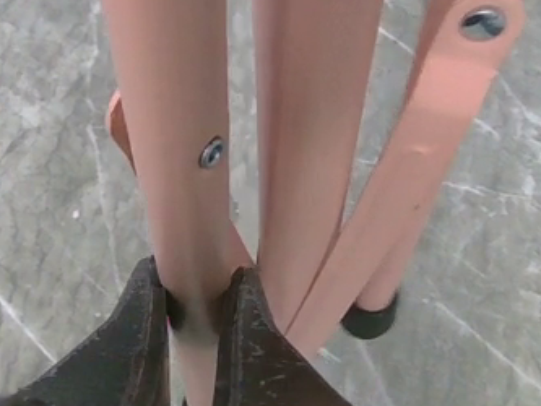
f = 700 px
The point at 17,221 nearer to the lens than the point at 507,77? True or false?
True.
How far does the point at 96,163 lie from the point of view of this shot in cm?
32.6 cm.
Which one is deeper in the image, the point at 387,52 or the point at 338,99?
The point at 387,52.
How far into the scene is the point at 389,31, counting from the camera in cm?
37.1 cm.
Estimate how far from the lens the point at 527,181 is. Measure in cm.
33.9 cm.
